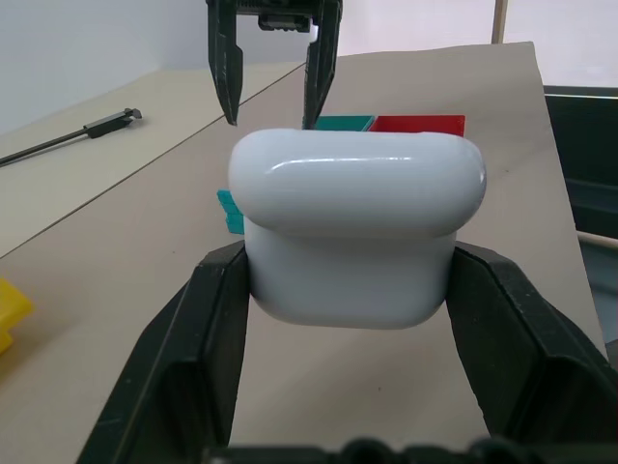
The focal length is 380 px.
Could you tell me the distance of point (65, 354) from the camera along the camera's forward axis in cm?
19.1

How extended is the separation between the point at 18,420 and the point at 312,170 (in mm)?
182

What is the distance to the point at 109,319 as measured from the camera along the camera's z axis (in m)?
0.207

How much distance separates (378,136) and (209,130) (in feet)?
1.365

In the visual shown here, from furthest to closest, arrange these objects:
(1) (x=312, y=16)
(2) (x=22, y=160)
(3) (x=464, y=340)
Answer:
(2) (x=22, y=160)
(1) (x=312, y=16)
(3) (x=464, y=340)

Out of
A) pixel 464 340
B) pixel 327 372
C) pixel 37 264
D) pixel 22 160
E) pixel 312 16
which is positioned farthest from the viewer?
pixel 22 160

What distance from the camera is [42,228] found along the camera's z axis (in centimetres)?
30.7

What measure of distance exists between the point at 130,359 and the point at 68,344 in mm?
168

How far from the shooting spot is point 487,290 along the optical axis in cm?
7.5

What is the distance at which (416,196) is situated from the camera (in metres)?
0.068

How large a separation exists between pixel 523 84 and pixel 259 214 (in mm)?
478

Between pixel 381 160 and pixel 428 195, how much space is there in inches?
0.41

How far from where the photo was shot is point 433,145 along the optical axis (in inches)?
2.75

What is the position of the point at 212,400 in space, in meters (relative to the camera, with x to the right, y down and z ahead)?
(-0.016, 0.027, 0.064)

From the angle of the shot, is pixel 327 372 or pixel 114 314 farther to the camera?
pixel 114 314

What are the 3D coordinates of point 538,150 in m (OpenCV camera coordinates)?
(0.184, -0.070, 0.301)

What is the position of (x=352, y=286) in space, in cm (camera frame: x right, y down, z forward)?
(1.0, 1.1, 8.7)

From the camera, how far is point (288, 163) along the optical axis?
0.069 meters

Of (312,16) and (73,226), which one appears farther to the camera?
(73,226)

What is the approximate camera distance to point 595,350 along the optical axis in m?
0.060

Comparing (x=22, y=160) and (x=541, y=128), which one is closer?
(x=541, y=128)

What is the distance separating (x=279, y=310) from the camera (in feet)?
0.306

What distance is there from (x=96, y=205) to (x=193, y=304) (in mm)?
310
